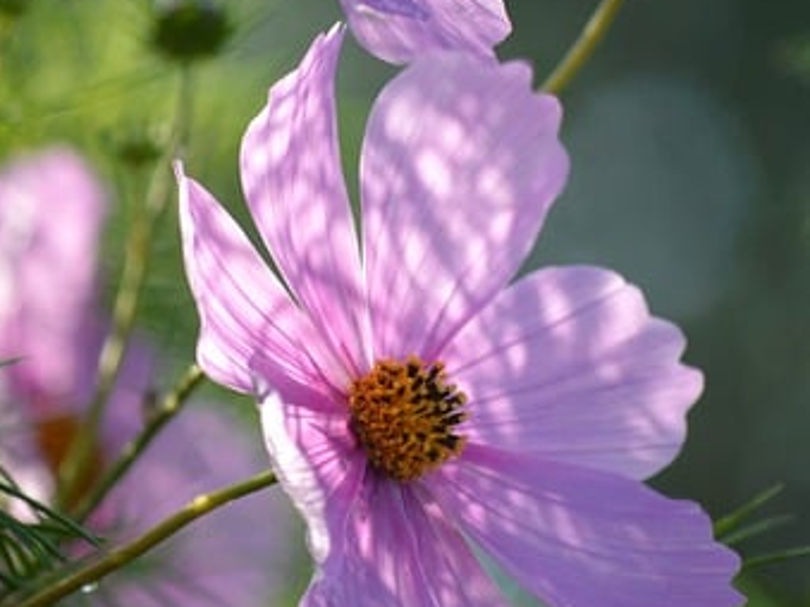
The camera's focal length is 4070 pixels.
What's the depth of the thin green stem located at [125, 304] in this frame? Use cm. 50.8 cm.
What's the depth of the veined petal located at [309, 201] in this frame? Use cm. 42.0 cm.
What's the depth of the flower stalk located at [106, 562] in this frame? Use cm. 38.7 cm.
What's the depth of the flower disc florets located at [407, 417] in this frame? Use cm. 42.0 cm.
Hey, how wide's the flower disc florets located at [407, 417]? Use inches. 0.5 in.
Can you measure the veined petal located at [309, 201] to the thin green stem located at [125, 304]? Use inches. 3.6 in.
